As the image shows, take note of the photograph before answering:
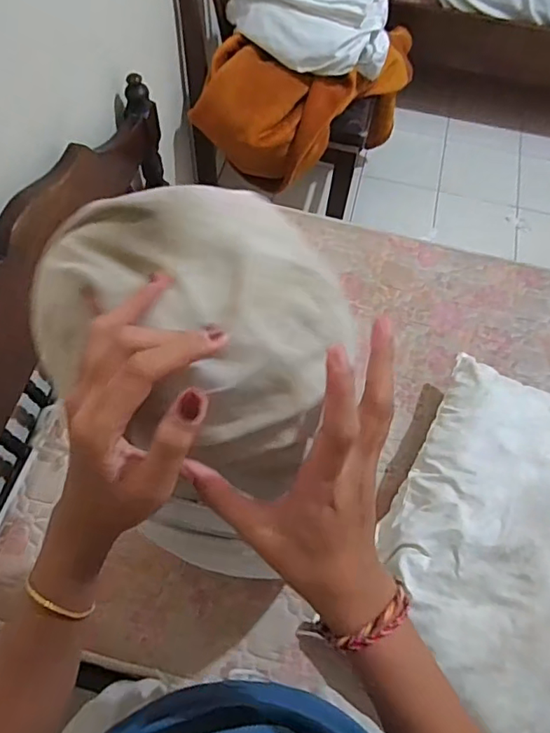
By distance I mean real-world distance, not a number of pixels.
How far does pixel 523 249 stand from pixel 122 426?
76.69 inches

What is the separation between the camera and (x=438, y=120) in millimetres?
2189

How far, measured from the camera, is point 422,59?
1988 millimetres

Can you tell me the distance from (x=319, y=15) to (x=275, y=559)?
136.6 cm

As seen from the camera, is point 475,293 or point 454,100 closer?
point 475,293

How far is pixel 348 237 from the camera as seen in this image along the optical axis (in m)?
1.20

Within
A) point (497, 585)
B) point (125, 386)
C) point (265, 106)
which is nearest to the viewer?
point (125, 386)

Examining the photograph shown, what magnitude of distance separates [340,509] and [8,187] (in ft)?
2.57

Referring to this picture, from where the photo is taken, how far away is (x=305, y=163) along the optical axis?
147.1 centimetres

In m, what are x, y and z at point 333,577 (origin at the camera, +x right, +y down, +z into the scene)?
(0.031, 0.114, 0.280)

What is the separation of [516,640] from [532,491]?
207mm

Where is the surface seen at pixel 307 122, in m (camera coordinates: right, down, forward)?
(0.086, -0.641, 1.373)

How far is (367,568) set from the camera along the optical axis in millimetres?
295

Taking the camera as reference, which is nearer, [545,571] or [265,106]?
[545,571]

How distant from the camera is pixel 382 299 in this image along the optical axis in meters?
1.15

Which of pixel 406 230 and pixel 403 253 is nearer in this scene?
pixel 403 253

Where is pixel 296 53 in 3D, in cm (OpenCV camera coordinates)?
(5.1, -77.8, 129.7)

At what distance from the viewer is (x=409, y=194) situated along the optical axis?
2016mm

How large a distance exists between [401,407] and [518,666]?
19.06 inches

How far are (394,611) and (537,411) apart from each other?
0.67m

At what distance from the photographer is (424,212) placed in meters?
1.99

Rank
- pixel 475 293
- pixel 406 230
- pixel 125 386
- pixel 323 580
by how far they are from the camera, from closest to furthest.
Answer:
pixel 125 386 < pixel 323 580 < pixel 475 293 < pixel 406 230

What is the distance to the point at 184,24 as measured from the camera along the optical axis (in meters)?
1.30
